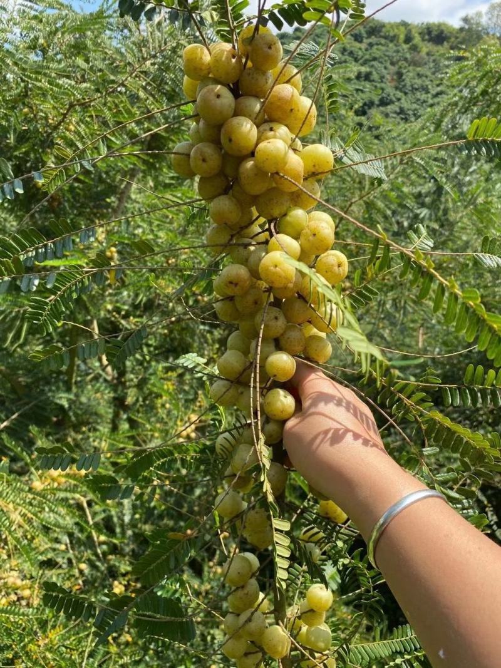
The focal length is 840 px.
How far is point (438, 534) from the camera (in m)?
0.56
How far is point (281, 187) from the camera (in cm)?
66.2
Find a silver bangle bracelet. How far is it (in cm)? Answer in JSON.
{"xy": [393, 514], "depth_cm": 58.0}
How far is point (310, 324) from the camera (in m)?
0.70
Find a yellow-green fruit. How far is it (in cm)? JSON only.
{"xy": [215, 104], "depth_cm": 64.3}
